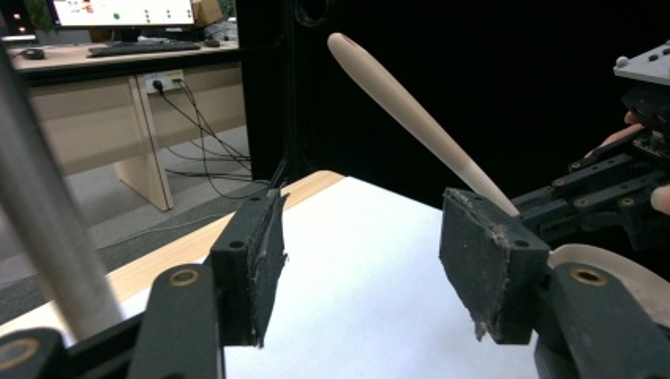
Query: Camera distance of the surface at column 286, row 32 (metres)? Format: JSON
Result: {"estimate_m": 1.34}
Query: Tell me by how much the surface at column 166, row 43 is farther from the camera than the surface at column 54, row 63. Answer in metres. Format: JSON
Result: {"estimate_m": 0.46}
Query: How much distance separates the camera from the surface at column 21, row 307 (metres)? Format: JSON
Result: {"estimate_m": 1.22}
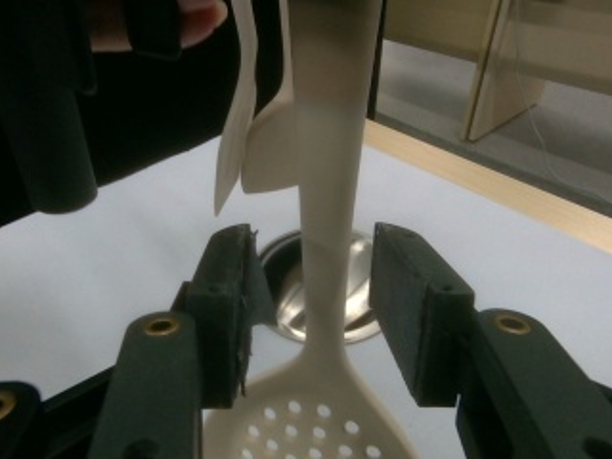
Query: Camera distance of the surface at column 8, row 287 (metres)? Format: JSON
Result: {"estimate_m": 0.37}
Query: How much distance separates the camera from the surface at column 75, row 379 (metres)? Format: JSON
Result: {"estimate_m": 0.30}
